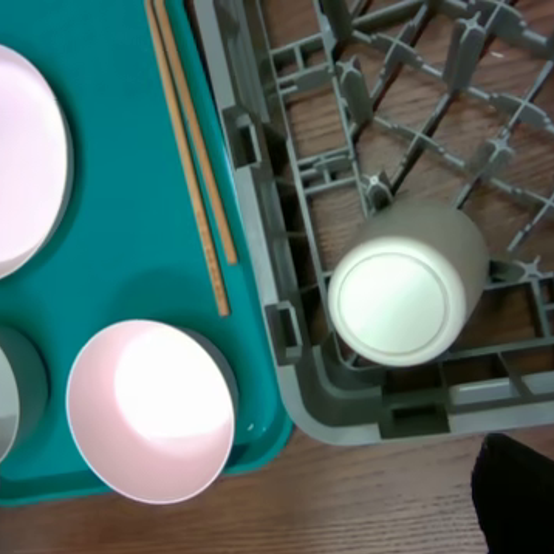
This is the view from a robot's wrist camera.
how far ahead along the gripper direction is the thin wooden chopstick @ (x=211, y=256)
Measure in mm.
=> 246 mm
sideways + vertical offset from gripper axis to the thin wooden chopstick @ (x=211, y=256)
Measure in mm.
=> left: 16 mm, down: 59 mm
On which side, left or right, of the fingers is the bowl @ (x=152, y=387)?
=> left
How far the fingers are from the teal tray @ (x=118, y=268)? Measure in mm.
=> 296 mm
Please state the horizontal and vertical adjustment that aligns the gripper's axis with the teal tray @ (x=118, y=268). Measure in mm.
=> left: 87 mm, down: 79 mm
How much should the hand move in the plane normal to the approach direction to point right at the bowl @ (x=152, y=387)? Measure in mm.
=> left: 59 mm, down: 153 mm
